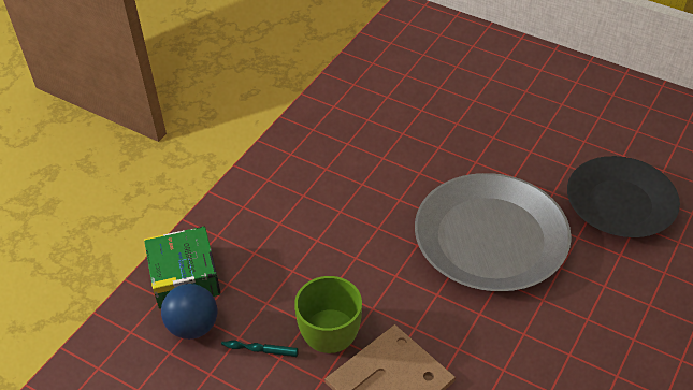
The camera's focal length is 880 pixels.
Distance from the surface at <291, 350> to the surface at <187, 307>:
133 millimetres
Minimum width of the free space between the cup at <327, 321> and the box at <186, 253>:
110 millimetres
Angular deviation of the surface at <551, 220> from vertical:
62 degrees
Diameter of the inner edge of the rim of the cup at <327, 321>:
73 millimetres
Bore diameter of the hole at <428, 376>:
13 millimetres
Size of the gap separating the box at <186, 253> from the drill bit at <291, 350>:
73 millimetres
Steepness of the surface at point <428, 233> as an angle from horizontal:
28 degrees
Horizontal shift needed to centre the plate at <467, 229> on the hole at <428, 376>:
240 millimetres
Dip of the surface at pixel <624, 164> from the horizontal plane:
24 degrees
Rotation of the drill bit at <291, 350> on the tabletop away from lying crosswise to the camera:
9 degrees
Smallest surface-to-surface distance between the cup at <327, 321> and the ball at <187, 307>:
96 millimetres
